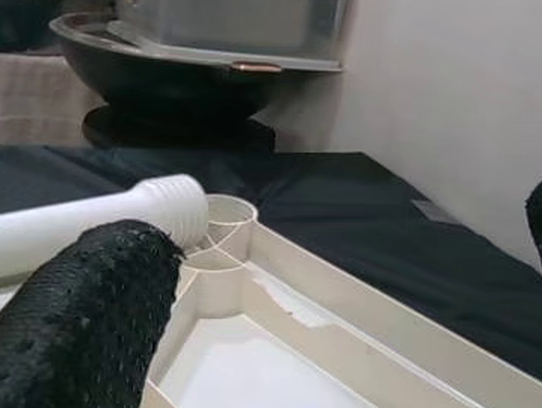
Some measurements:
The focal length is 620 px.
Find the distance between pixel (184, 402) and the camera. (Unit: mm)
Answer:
Maybe 332 millimetres.
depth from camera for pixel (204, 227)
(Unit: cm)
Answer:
It's about 43.7 centimetres away.
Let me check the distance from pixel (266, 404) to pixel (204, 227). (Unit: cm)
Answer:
Roughly 14.1 centimetres.
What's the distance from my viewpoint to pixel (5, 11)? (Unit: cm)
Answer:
It's about 106.2 centimetres away.
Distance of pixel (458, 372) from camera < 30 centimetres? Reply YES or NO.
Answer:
NO
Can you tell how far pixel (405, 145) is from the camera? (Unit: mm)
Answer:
Around 750 millimetres.
